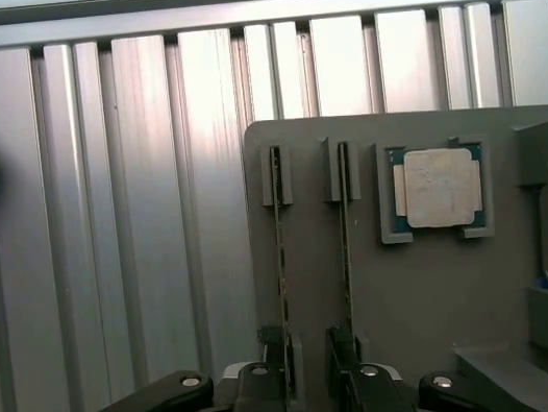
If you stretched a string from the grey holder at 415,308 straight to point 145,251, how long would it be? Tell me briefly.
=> 16.1 cm or so.
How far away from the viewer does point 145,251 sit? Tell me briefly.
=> 24.2 cm.
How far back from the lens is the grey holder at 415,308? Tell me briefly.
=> 23.7 cm or so.
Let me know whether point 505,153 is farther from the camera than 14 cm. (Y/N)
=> Y.
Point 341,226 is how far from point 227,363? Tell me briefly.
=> Looks like 10.5 cm.
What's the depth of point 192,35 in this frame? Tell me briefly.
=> 24.4 cm, roughly.
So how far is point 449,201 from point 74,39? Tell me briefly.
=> Looks like 23.6 cm.
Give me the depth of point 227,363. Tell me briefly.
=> Around 24.1 cm.
